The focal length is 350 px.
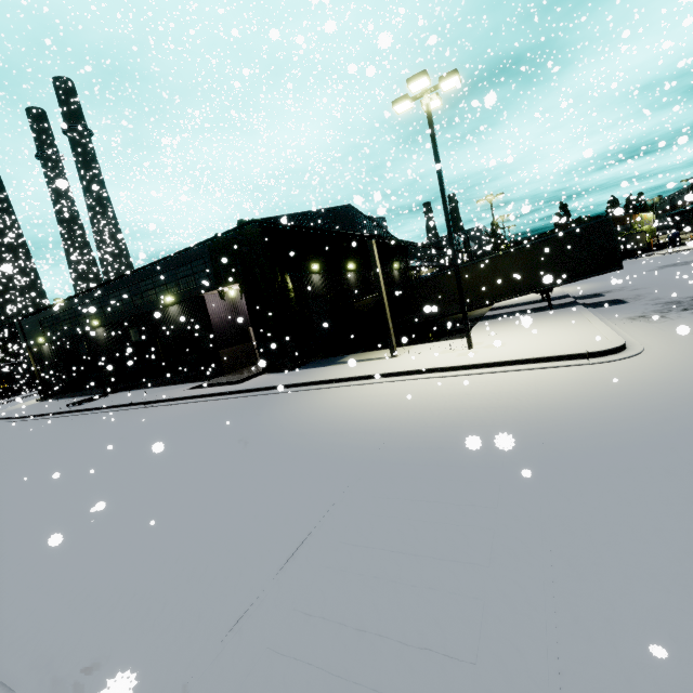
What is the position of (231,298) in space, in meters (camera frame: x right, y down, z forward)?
(-7.36, -3.07, 22.11)

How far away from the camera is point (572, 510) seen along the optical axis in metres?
4.29

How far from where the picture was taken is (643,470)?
4.73 m

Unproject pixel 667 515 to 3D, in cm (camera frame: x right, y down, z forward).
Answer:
(359, 190, 388)

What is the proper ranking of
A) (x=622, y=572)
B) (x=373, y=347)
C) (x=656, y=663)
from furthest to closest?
1. (x=373, y=347)
2. (x=622, y=572)
3. (x=656, y=663)

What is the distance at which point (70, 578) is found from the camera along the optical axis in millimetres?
5137

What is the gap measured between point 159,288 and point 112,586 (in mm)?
20799

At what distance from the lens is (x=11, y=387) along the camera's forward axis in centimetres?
5094

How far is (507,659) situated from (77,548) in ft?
22.1

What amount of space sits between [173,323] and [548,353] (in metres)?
20.8

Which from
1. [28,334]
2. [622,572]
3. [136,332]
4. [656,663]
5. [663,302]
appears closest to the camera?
[656,663]

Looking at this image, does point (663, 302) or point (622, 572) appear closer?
point (622, 572)

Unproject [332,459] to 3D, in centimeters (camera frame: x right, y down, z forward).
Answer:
(-28, 235, 718)

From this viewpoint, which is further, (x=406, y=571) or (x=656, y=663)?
(x=406, y=571)

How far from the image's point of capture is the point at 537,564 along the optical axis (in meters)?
3.61

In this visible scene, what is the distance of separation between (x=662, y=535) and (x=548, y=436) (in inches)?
103

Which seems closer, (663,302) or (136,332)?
(663,302)

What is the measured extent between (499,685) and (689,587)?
1.94 metres

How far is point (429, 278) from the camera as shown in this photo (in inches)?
875

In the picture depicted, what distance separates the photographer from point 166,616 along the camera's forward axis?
13.2 ft

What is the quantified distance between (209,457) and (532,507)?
24.4 ft

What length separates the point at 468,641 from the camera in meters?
3.00

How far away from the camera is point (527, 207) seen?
7312 mm
